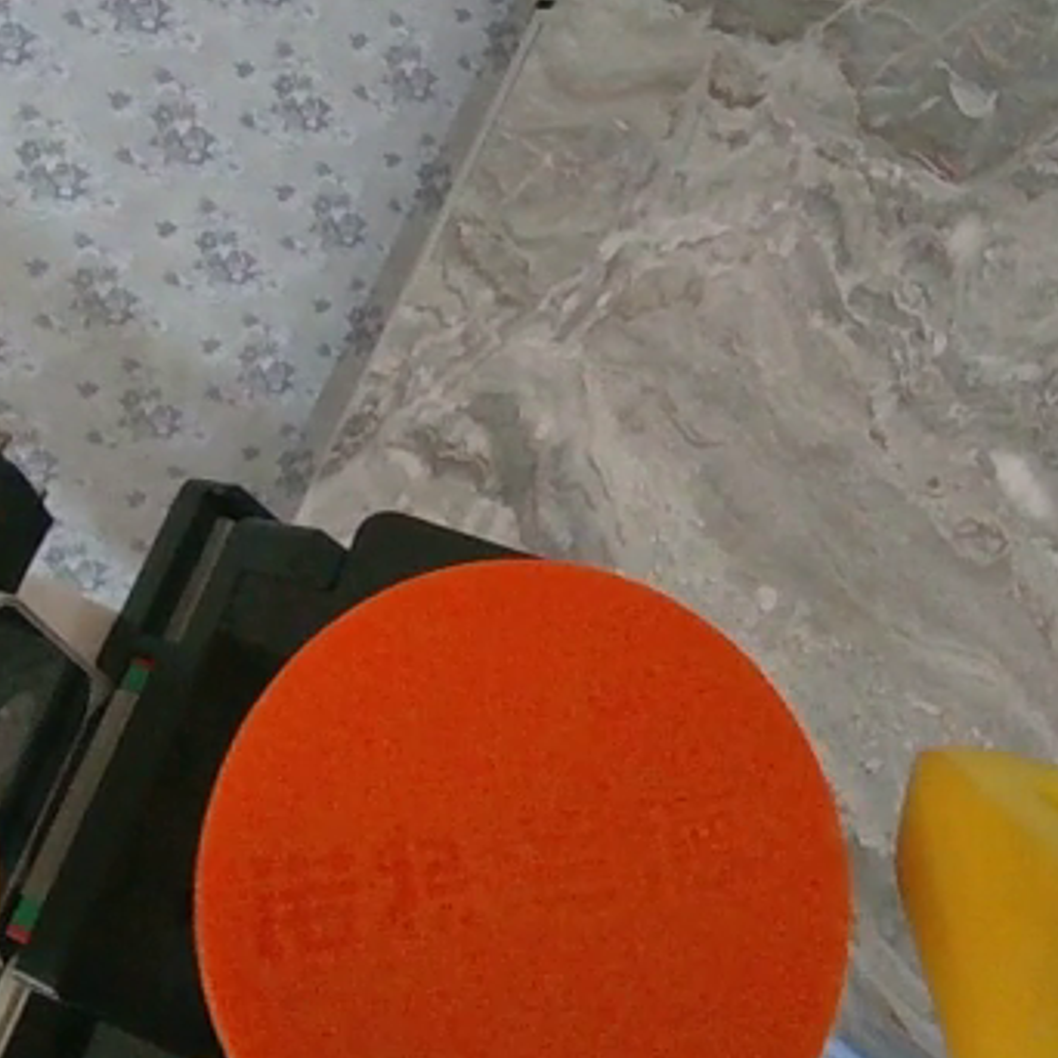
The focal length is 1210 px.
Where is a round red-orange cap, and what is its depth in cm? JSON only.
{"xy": [521, 855], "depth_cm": 8.9}
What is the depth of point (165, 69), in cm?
76.6
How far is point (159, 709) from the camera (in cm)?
17.2
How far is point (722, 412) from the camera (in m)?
0.569
